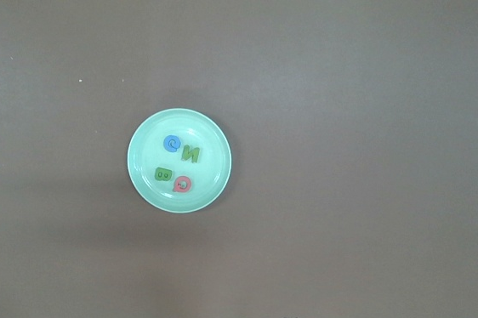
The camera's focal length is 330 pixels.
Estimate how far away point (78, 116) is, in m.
0.637
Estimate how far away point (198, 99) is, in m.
0.624
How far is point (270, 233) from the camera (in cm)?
67.9
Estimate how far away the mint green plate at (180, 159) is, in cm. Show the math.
Real span ≈ 19.9 cm
Edge pixels: (179, 109), (179, 212)
Span in pixels = 212 - 109 = 103 px
Depth = focal length * real span / span in pixels = 330 * 19.9 / 103 = 63.8 cm
